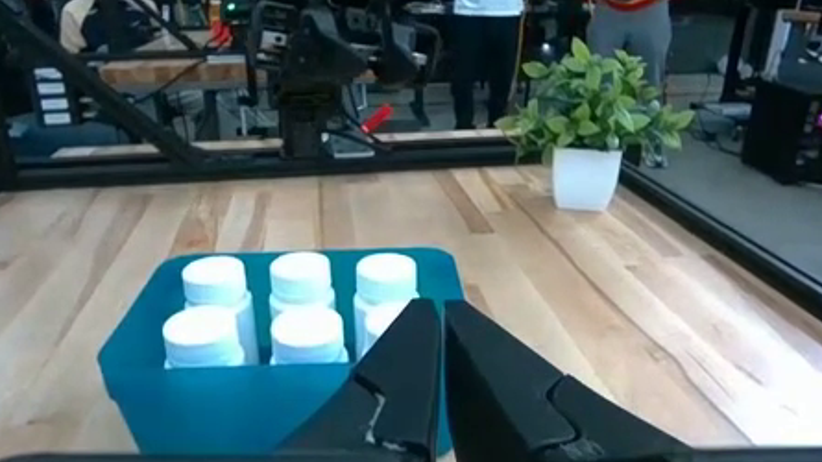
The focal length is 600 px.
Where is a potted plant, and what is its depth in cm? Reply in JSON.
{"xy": [595, 113], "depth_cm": 57.7}
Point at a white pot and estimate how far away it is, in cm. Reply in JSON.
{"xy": [584, 169], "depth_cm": 60.2}
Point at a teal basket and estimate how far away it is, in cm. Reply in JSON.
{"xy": [222, 409], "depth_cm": 28.4}
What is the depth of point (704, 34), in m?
3.918
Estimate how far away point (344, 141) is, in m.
0.781
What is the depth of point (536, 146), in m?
0.618
